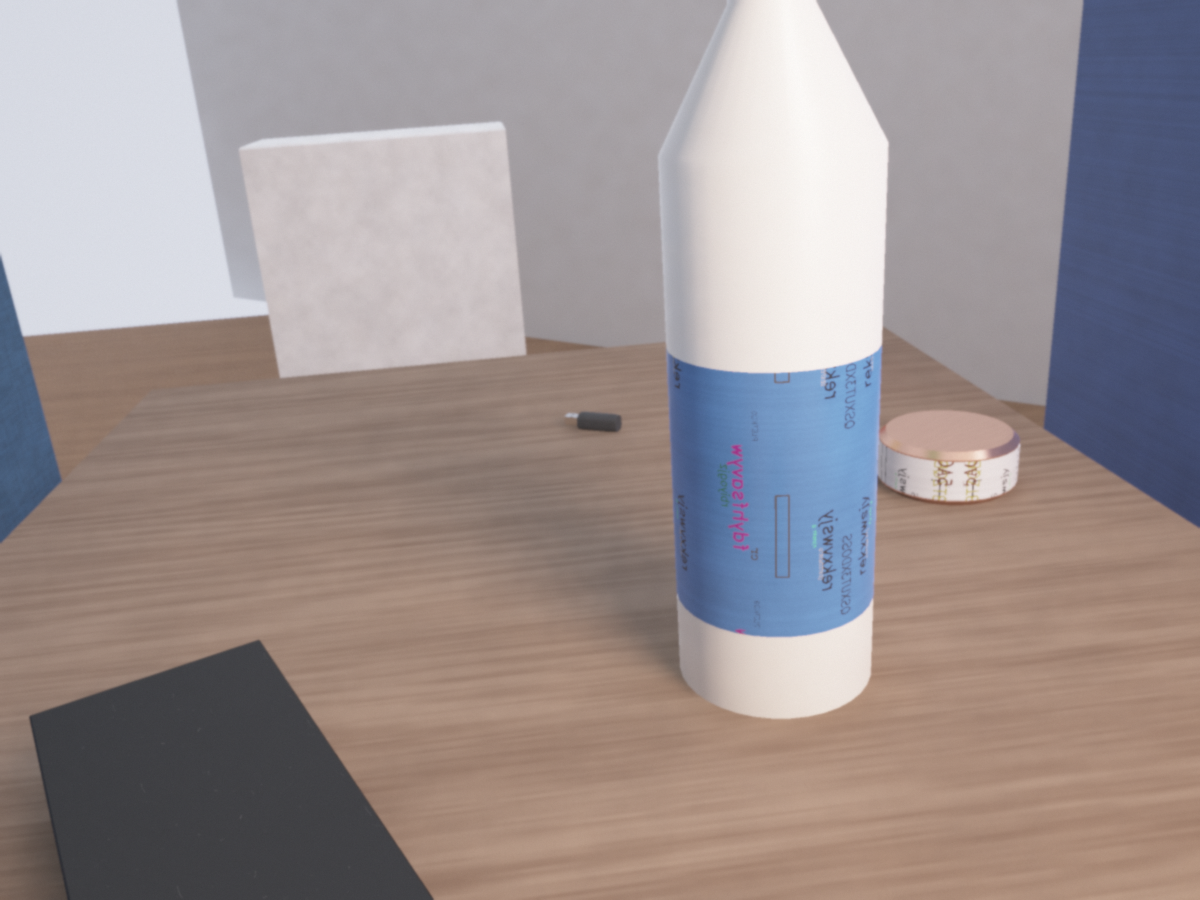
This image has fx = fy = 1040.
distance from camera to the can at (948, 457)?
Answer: 24.5 inches.
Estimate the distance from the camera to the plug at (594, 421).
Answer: 31.3 inches.
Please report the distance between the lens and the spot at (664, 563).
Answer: 23.1 inches.
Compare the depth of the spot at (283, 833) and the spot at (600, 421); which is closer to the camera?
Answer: The spot at (283, 833).
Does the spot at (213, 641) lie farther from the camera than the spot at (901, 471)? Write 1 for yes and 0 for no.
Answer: 0
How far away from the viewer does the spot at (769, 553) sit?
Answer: 16.5 inches.
